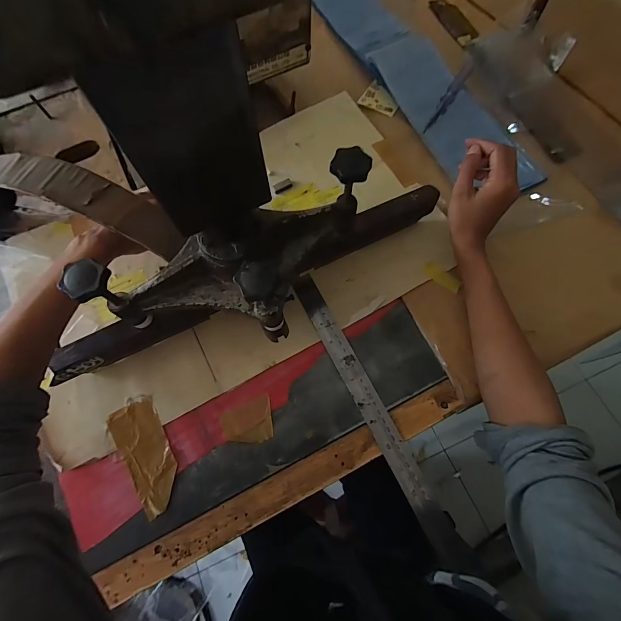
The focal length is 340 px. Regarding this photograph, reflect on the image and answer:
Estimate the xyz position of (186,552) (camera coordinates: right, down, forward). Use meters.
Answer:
(-0.123, 0.239, 0.332)

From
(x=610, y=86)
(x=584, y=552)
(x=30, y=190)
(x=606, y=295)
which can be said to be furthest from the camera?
(x=610, y=86)

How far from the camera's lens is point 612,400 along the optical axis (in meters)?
1.131

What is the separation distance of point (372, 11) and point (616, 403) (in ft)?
4.439

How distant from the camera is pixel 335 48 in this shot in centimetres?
55.6

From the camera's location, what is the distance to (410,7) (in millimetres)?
615

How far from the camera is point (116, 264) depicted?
1.446ft

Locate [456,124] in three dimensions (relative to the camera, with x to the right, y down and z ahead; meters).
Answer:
(0.225, -0.287, 0.517)

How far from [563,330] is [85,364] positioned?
533mm

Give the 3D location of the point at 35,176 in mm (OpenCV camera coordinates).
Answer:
(-283, -138, 345)

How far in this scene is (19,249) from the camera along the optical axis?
452mm

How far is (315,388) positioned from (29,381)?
264mm

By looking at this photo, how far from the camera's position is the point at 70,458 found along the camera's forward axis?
0.361 m

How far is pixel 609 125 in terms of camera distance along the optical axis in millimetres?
509

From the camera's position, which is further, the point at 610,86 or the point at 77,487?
the point at 610,86

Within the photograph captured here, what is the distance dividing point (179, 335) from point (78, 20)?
336 mm

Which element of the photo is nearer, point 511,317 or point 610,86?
point 511,317

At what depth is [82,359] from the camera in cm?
34.8

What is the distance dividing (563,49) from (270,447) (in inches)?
28.69

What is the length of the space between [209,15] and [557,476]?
366 millimetres

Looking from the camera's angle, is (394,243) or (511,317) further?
(394,243)

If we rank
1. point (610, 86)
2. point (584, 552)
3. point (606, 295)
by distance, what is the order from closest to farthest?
point (584, 552), point (606, 295), point (610, 86)

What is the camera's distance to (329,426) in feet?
1.205
